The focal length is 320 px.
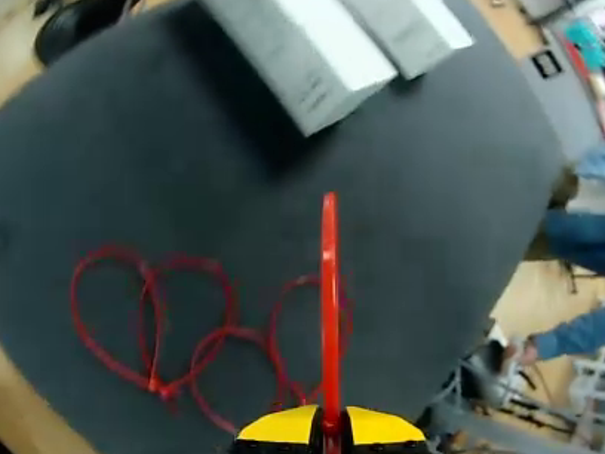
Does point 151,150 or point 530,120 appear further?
point 530,120

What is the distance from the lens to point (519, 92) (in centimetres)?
62.0

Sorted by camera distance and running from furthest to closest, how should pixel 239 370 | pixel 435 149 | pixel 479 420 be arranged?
pixel 479 420
pixel 435 149
pixel 239 370

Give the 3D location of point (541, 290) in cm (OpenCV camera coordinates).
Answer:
(180.3, 41.8, 184.0)

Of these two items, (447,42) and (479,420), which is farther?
(479,420)

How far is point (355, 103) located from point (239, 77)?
14.0 centimetres

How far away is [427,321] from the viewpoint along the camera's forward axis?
39.4cm

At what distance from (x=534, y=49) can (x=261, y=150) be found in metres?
4.208

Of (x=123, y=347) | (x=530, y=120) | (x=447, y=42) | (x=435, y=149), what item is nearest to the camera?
(x=123, y=347)

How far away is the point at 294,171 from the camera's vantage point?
1.157 feet

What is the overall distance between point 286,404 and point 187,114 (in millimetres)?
335

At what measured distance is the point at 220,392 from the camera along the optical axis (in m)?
0.283

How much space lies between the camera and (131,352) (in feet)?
0.846

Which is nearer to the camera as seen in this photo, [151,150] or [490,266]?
[151,150]

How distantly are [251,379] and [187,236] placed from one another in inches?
6.28

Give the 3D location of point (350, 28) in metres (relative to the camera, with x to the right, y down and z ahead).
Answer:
(0.042, -0.207, 0.276)

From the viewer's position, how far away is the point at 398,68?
447mm

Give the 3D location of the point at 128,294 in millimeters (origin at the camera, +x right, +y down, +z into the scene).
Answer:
(-171, 59, 267)

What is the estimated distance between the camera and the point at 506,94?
0.583 m

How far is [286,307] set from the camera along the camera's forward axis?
325 millimetres

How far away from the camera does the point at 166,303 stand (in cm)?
28.1

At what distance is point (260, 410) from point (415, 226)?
11.99 inches

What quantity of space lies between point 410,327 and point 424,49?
1.323 feet
